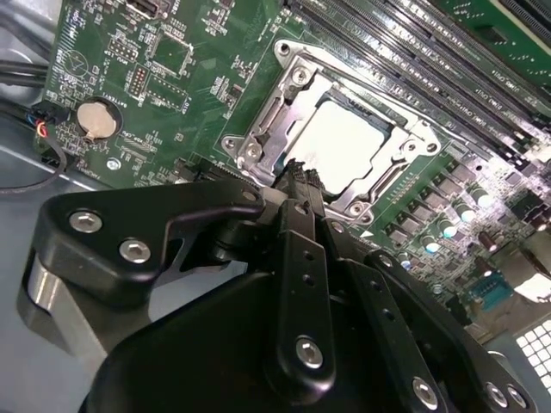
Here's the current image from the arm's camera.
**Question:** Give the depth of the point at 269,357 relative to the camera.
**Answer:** ~6 cm

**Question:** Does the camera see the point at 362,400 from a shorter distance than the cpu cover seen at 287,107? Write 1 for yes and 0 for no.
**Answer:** 1

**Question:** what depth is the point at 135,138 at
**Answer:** ~19 cm

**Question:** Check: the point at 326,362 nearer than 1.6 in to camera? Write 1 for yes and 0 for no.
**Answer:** 0

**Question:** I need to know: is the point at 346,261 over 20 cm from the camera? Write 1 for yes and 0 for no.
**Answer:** 0

